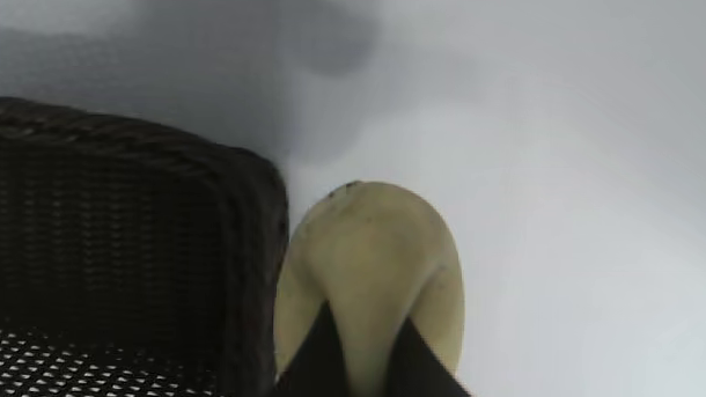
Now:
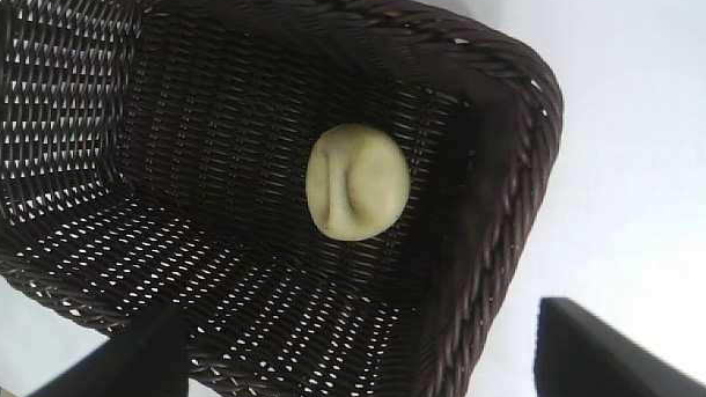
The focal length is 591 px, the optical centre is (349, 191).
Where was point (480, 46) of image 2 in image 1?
[174, 150]
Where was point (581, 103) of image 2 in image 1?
[360, 153]
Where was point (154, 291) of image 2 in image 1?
out of view
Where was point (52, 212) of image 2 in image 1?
out of view
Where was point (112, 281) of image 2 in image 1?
out of view
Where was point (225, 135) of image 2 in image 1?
[40, 240]
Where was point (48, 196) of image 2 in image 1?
out of view
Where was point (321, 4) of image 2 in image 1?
[26, 127]
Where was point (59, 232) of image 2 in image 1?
out of view
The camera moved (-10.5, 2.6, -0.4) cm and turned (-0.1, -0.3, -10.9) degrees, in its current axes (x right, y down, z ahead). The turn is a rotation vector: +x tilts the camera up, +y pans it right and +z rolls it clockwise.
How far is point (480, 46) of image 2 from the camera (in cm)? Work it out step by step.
Match in image 1: (174, 150)
Lens distortion: small
With the camera's turn undone = (174, 150) rotated by (0.1, 0.3, 10.9) degrees = (188, 117)
Disparity in x = 188 − 480 = -292 px
Pixels from centre = 188 − 349 = -161 px
Depth = (focal length × move right − pixels from centre × move ahead) ÷ disparity = (591 × (-10.5) − (-161) × (-0.4)) ÷ (-292) = (-6205.5 − 64.4) ÷ (-292) = -6269.9 ÷ (-292) = 21.5 cm
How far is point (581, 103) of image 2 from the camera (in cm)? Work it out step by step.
Match in image 1: (360, 153)
Lens distortion: small
With the camera's turn undone = (360, 153) rotated by (0.1, 0.3, 10.9) degrees = (370, 155)
Disparity in x = 370 − 581 = -211 px
Pixels from centre = 370 − 349 = 21 px
Depth = (focal length × move right − pixels from centre × move ahead) ÷ disparity = (591 × (-10.5) − 21 × (-0.4)) ÷ (-211) = (-6205.5 − (-8.4)) ÷ (-211) = -6197.1 ÷ (-211) = 29.4 cm
